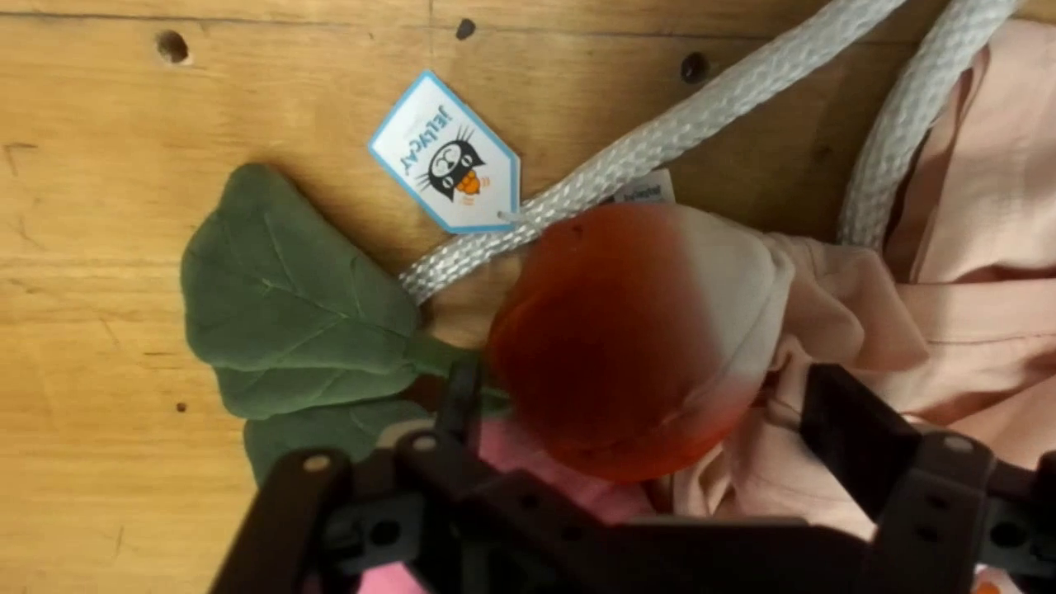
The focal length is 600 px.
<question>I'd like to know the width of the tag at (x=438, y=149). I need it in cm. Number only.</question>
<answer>3.3</answer>
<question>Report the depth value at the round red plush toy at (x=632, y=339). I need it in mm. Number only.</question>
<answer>143</answer>
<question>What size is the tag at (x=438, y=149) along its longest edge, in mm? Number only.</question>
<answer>52</answer>
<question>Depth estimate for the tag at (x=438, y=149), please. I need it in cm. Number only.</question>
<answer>19.2</answer>
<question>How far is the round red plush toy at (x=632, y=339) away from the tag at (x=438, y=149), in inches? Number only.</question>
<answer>3.6</answer>
